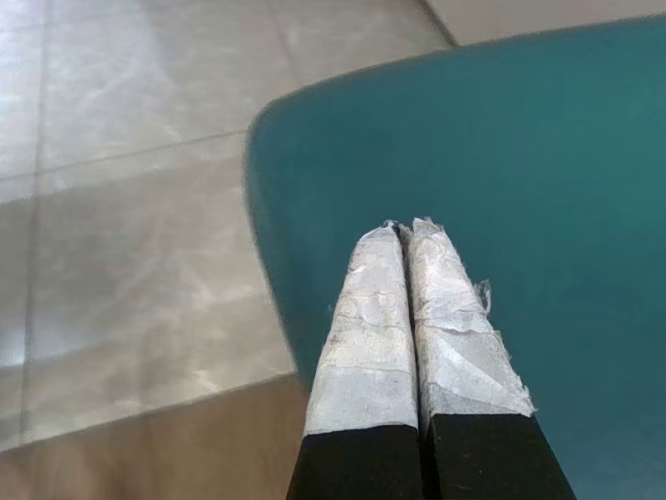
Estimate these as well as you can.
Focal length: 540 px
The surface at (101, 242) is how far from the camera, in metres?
1.073
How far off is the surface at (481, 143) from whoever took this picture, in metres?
0.301
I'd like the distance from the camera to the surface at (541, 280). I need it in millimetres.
247
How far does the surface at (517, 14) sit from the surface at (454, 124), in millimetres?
814
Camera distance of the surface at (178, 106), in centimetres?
132.6
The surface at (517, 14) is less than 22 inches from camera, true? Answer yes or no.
no
